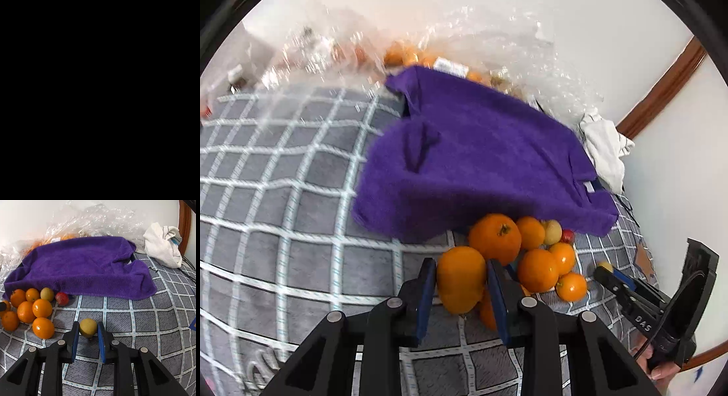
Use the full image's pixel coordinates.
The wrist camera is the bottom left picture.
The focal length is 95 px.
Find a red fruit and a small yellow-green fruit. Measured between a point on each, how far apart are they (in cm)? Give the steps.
Red fruit: at (62, 298), depth ≈ 15.2 cm
Small yellow-green fruit: at (88, 328), depth ≈ 10.4 cm
Gap in the image plane ≈ 5.4 cm
Depth gap = 15.2 - 10.4 = 4.8 cm
Distance = sqrt(gap in the image plane^2 + depth gap^2) = sqrt(5.4^2 + 4.8^2) = 7.2 cm
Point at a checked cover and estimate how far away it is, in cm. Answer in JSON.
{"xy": [156, 318], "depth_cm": 11.9}
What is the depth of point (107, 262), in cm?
20.8
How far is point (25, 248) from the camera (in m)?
0.312
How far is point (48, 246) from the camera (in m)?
0.287
